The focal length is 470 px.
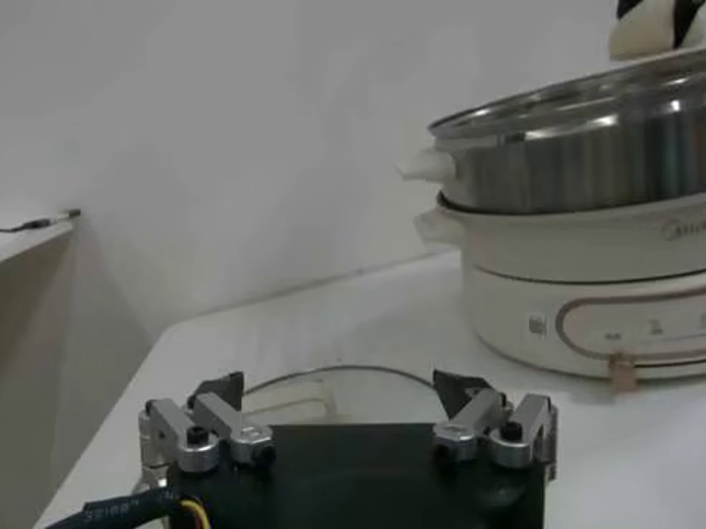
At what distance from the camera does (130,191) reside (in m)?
0.72

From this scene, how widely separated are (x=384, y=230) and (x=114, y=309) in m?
0.47

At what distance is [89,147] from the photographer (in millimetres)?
694

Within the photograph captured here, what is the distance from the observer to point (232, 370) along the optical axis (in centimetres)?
55.2

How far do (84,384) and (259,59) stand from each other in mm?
624

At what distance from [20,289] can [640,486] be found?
0.86 metres

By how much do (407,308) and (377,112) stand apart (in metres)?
0.30

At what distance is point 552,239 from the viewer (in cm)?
36.5

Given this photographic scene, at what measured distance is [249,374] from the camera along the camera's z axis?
21.14 inches

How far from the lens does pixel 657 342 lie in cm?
35.4

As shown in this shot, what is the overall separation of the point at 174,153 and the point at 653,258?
0.63 metres

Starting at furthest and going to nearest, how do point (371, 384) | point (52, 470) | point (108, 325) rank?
point (52, 470) > point (108, 325) > point (371, 384)

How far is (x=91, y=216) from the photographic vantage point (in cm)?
72.1

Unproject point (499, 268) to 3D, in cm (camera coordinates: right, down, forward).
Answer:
(12.4, 0.3, 41.5)

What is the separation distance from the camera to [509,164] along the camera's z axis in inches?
14.35

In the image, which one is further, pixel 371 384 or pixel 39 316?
pixel 39 316

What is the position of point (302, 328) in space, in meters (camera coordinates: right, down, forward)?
(-0.068, 0.084, 0.621)

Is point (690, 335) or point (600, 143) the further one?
point (690, 335)

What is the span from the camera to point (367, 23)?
26.78 inches

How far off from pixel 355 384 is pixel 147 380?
11.28 inches

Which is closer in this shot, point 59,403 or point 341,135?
point 341,135

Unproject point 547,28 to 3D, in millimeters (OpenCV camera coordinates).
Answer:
(277, -340, 702)

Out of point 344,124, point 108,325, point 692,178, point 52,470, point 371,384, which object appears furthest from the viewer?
point 52,470
